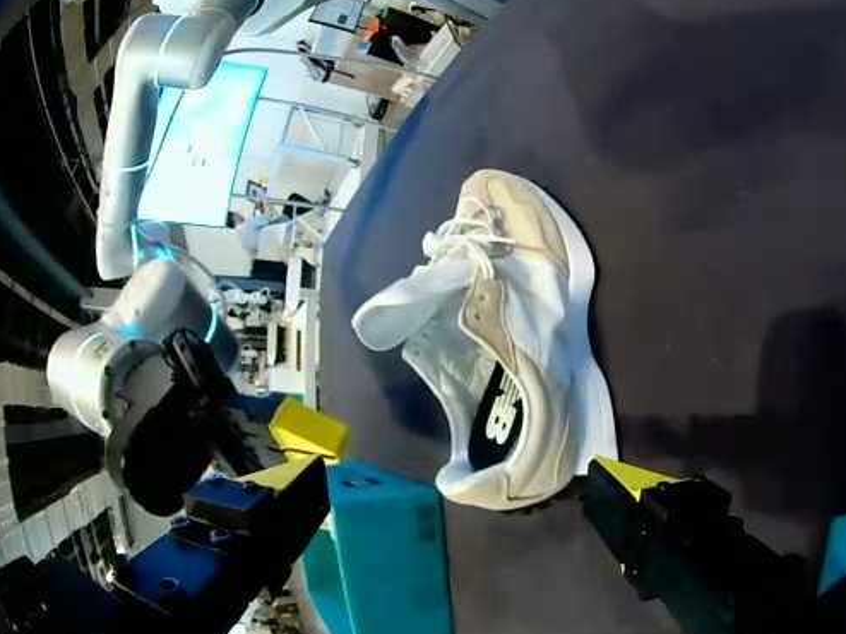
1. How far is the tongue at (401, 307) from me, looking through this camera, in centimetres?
21.5 centimetres
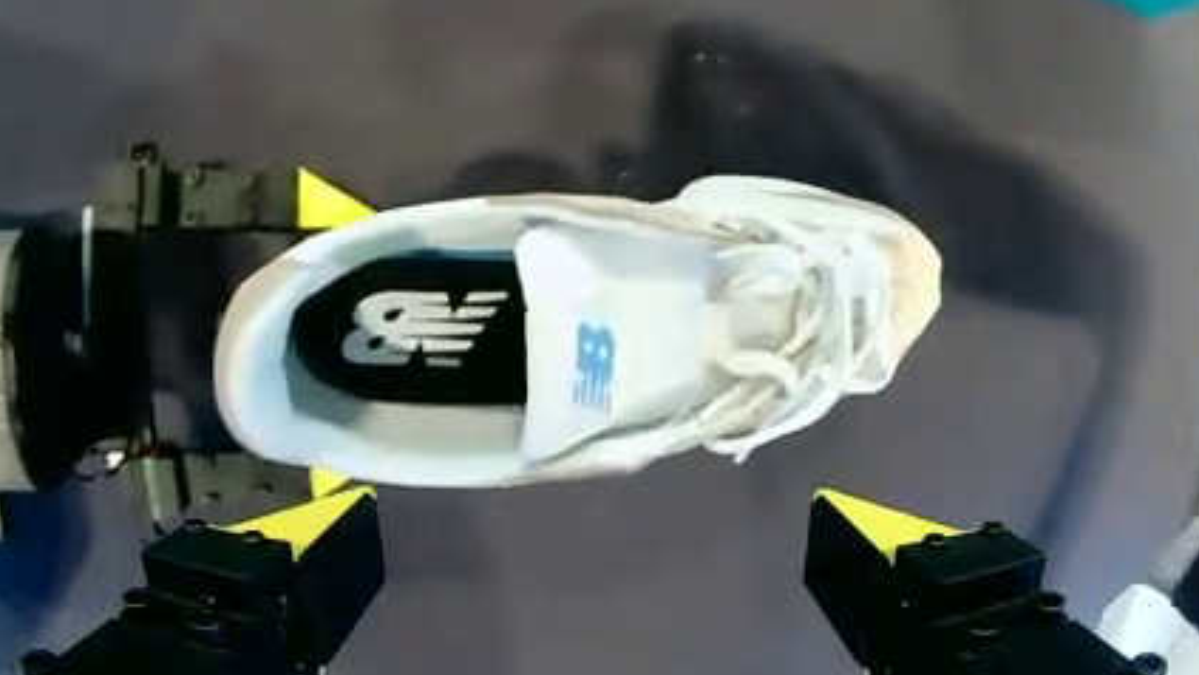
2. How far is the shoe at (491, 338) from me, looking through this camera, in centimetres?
21.7 centimetres
